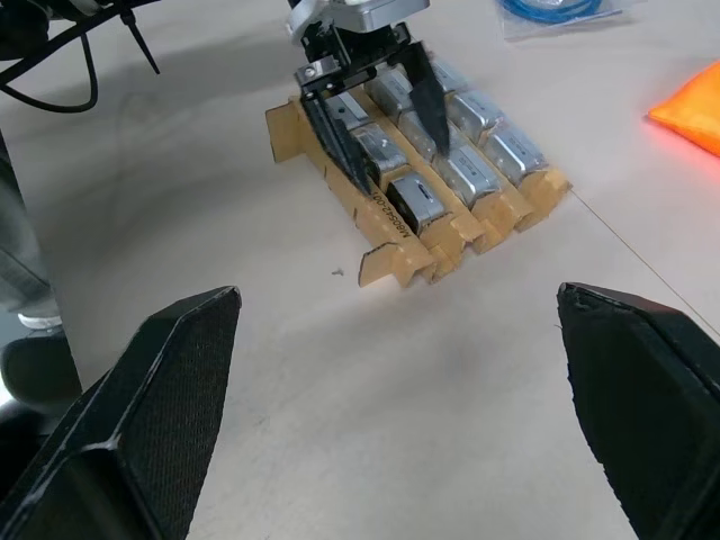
Depth check: is the cameras @ (457, 156) in front of the spot at (127, 384) from the camera's point of view? Write 1 for yes and 0 for no. -> 0
I'd like the distance from the camera to the spot at (435, 284). -> I'd estimate 32.5 cm.
depth check: the spot at (152, 503) vs the spot at (534, 245), which is farther -> The spot at (534, 245) is the farther one.
Which is at a greater distance from the camera, the spot at (654, 519) or the spot at (437, 254)? -> I'd go with the spot at (437, 254).
Depth estimate for the spot at (414, 234), please. -> Roughly 30.8 cm from the viewpoint.
